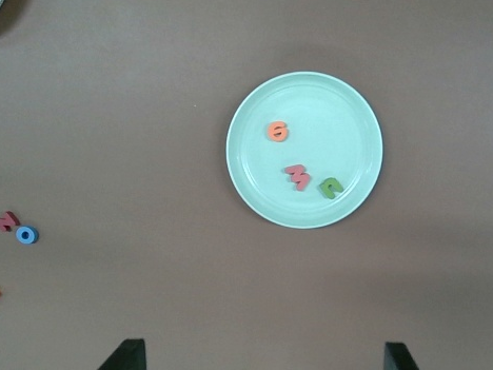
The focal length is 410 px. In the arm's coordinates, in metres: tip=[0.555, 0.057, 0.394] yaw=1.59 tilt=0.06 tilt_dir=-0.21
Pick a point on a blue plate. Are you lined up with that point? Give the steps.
Blue plate: at (333, 138)
Going straight down, the gripper lands at: (288, 196)
Gap right in the picture ≈ 0.059 m
Gap up in the picture ≈ 0.076 m
Picture right, in the arm's axes = (cos(yaw), sin(yaw)) = (cos(1.59), sin(1.59)) = (-0.019, 1.000)
Picture up, in the arm's axes = (-sin(yaw), cos(yaw)) = (-1.000, -0.019)
Move = gap right × picture right + gap up × picture up = 0.059 × (-0.019, 1.000) + 0.076 × (-1.000, -0.019) = (-0.077, 0.058) m
New position = tip + move = (0.555, 0.057) + (-0.077, 0.058) = (0.478, 0.115) m
Length of the move = √((-0.077)² + 0.058²) = 0.096 m
Lined up (within 0.02 m)? 0.096 ≥ 0.02, so no
